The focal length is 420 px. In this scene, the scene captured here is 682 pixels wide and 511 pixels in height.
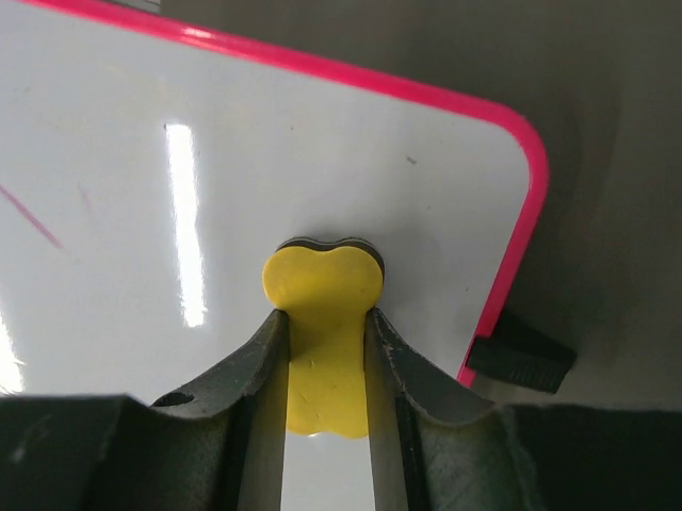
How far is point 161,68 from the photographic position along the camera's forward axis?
144 millimetres

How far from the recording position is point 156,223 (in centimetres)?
16.4

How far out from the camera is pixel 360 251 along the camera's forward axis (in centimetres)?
13.1

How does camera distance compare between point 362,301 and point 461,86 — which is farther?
point 461,86

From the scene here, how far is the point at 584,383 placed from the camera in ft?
0.481

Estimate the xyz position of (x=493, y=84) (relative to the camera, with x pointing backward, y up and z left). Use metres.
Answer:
(-0.170, 0.072, -0.063)

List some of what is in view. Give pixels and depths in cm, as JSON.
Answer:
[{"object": "yellow eraser", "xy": [323, 277], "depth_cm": 13.3}]

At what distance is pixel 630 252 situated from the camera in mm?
135

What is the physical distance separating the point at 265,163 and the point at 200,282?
57 mm

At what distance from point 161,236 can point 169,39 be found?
72 mm

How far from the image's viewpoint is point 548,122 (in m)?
0.154

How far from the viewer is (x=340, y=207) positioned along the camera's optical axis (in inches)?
5.83

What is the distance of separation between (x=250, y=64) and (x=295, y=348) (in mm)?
96

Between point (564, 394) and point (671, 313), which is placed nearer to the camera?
point (671, 313)

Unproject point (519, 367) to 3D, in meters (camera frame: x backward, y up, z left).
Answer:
(-0.140, -0.037, -0.060)

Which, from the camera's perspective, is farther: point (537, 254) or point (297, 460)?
point (297, 460)

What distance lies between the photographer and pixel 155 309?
178 millimetres

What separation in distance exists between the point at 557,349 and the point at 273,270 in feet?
0.335
